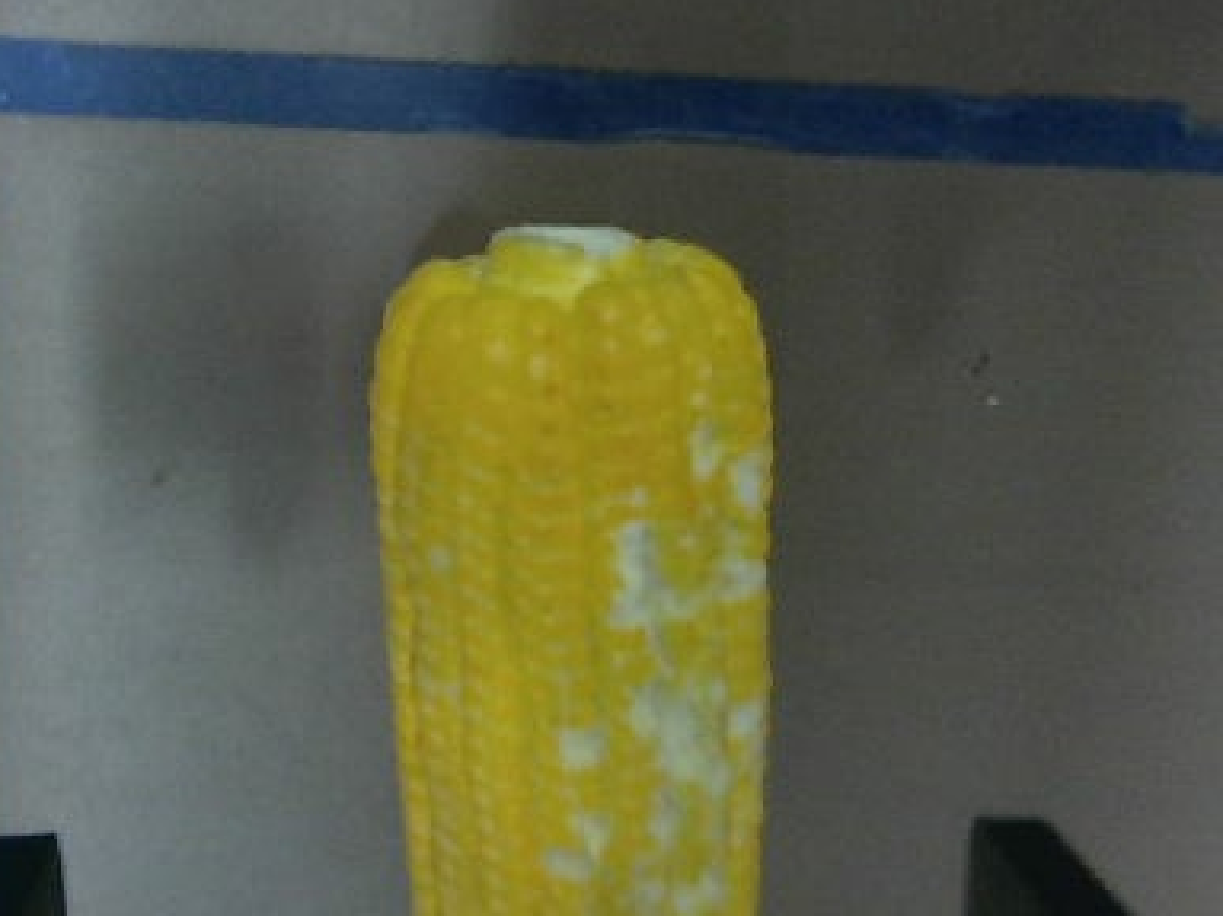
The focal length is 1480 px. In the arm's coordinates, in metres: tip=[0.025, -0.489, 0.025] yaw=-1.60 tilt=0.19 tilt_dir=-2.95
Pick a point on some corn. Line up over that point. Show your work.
Corn: at (566, 378)
Spot straight below the gripper: (489, 789)
Offset right in the picture ≈ 0.008 m
Offset up in the picture ≈ 0.051 m
Picture right, in the arm's axes = (cos(yaw), sin(yaw)) = (cos(-1.60), sin(-1.60)) = (-0.029, -1.000)
Picture up, in the arm's axes = (-sin(yaw), cos(yaw)) = (1.000, -0.029)
Move = offset right × picture right + offset up × picture up = 0.008 × (-0.029, -1.000) + 0.051 × (1.000, -0.029) = (0.051, -0.009) m
Target = tip + move = (0.025, -0.489) + (0.051, -0.009) = (0.076, -0.498) m
Length of the move = √(0.051² + (-0.009)²) = 0.052 m
Lined up already (within 0.02 m)? 0.052 ≥ 0.02, so no
